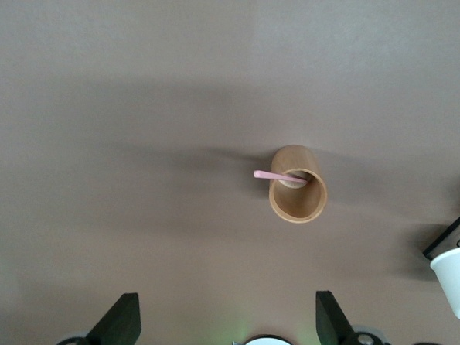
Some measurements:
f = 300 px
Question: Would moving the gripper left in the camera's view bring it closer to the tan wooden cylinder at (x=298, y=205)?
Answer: no

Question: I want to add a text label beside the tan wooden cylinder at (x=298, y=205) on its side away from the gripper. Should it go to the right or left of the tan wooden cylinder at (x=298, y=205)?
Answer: right

